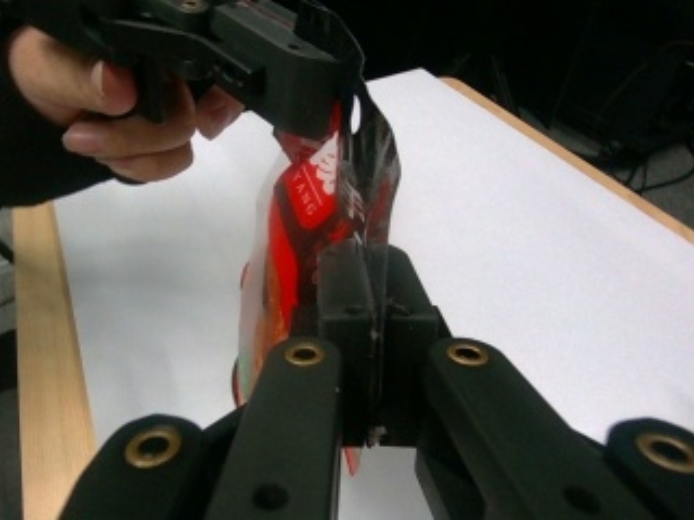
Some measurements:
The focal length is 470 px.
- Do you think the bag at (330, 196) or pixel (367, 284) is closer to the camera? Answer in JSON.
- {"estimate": "pixel (367, 284)"}
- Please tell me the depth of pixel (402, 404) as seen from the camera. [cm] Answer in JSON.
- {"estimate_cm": 8.5}
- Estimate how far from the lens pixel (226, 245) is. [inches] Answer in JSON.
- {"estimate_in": 16.4}
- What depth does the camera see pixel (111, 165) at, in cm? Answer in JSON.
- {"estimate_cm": 20.2}
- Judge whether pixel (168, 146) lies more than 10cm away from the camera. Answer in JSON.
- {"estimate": true}
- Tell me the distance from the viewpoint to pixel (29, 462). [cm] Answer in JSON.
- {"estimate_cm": 29.3}
